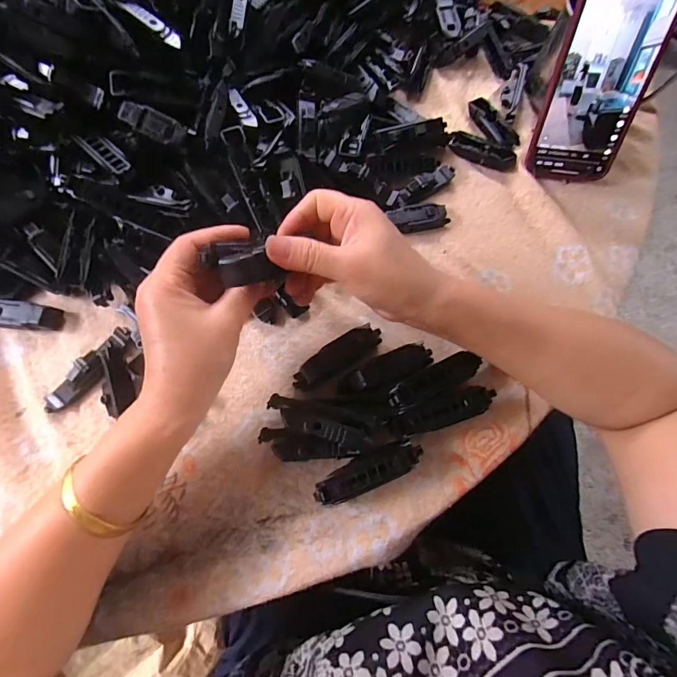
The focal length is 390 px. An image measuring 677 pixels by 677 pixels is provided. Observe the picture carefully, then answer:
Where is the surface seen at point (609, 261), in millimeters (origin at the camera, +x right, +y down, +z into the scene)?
(241, -70, 346)

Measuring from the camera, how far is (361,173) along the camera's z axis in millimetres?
330

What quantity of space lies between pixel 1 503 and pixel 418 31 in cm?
56.5

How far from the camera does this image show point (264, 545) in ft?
0.956

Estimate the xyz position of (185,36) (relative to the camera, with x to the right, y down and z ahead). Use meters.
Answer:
(-0.126, -0.249, 0.307)

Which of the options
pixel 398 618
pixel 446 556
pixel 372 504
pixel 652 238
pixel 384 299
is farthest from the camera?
pixel 652 238

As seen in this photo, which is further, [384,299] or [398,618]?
[398,618]

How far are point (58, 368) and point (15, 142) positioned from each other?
189 millimetres

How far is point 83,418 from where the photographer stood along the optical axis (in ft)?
1.018

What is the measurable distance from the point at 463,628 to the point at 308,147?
387 mm

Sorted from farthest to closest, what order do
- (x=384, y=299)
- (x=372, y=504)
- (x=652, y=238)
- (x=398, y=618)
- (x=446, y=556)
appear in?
(x=652, y=238), (x=446, y=556), (x=372, y=504), (x=398, y=618), (x=384, y=299)

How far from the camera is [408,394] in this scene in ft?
0.981

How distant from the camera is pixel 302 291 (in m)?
0.272

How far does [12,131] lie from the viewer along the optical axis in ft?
0.997

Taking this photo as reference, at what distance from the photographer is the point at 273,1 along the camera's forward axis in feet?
1.113

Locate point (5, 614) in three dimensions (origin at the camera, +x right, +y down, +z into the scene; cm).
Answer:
(-17.7, 14.6, 21.6)

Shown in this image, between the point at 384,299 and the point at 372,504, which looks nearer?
the point at 384,299

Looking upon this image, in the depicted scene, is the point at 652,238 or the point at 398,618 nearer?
the point at 398,618

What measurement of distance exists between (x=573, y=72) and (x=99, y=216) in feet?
1.341

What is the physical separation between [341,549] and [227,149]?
1.073ft

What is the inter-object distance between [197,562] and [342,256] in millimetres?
238

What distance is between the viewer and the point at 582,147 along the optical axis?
0.343m

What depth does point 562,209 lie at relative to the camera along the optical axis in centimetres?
36.1
